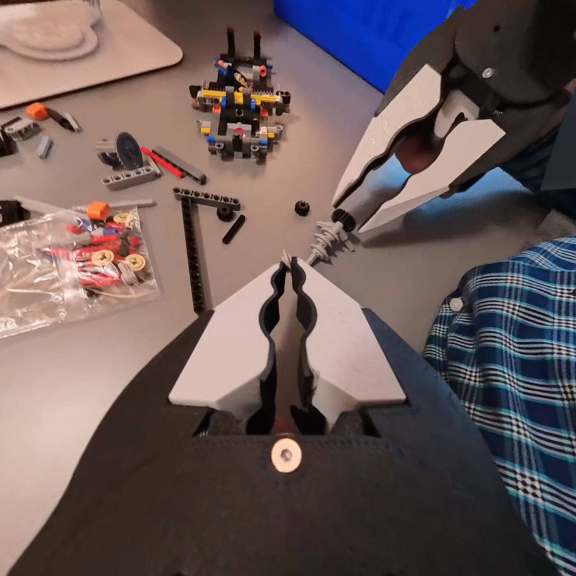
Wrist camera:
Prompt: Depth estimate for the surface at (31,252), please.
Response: roughly 159 millimeters

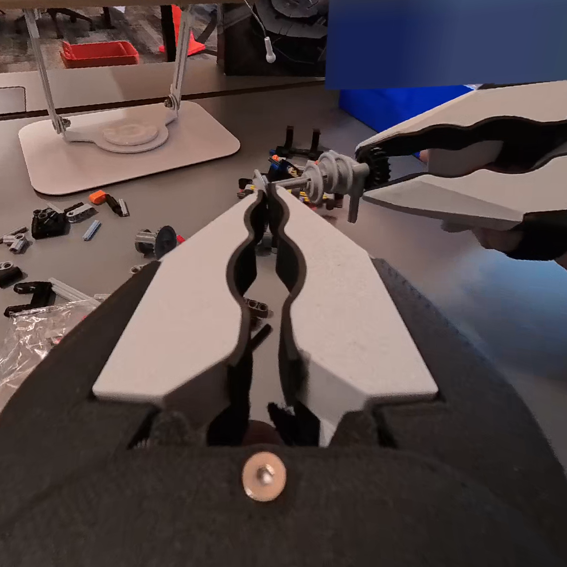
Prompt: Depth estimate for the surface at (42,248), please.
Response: roughly 278 millimeters

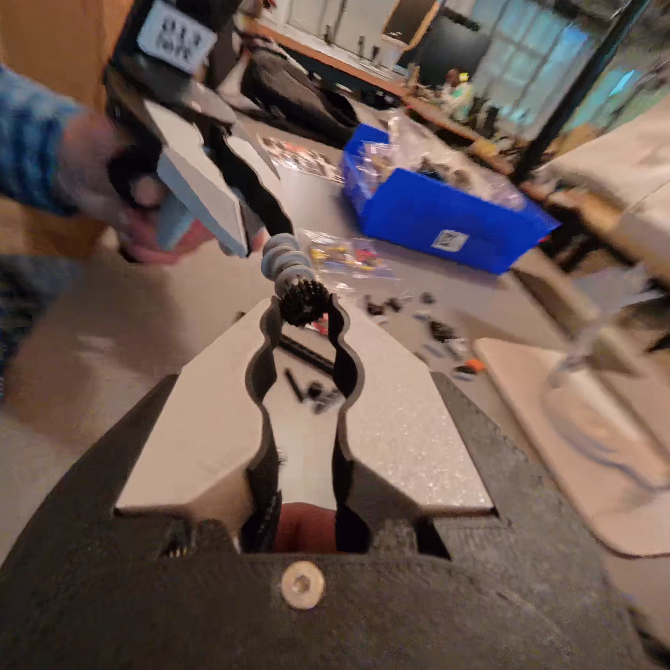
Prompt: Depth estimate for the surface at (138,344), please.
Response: roughly 238 millimeters

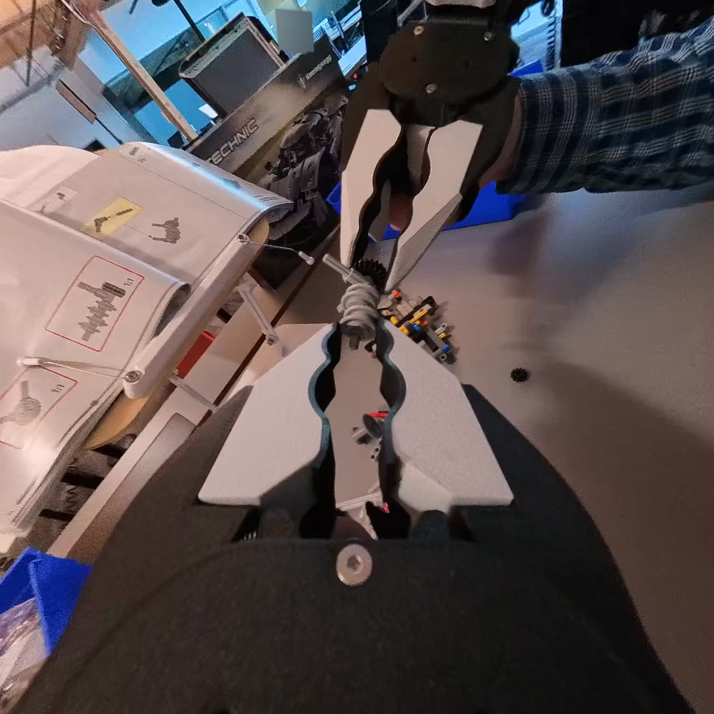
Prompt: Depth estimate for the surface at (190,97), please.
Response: roughly 4914 millimeters

